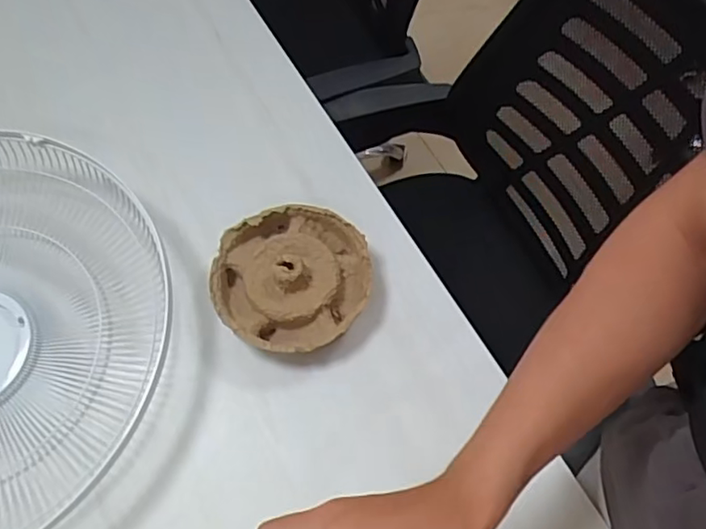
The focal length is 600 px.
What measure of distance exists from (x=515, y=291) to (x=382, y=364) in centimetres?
36.2

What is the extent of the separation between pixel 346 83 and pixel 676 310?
575mm

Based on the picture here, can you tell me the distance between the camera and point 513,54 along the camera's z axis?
2.358 ft

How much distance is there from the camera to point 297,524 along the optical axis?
37.6 centimetres

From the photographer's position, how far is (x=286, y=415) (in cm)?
57.8

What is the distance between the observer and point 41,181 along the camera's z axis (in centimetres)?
67.4

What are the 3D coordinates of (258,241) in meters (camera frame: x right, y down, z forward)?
(-0.102, -0.025, 0.644)

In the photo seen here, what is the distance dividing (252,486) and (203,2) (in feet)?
1.969

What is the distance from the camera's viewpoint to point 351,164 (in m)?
0.721

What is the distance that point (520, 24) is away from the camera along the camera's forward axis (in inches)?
27.20

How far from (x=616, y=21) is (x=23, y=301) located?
2.308 ft

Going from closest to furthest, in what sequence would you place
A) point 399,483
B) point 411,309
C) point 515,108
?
point 399,483
point 411,309
point 515,108

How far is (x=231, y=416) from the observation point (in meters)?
0.576

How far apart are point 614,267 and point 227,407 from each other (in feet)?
1.233

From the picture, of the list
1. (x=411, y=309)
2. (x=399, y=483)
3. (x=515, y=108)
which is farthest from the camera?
(x=515, y=108)

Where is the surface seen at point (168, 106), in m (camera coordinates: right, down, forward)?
(-0.228, -0.196, 0.736)

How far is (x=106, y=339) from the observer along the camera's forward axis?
2.038 feet

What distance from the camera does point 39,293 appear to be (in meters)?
0.645

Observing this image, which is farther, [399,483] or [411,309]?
[411,309]

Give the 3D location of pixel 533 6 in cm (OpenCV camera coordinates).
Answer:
(20.4, -29.1, 67.1)

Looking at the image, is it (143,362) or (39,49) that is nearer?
(143,362)

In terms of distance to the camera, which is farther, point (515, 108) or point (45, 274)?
point (515, 108)

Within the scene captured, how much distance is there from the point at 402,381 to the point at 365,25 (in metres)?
0.816
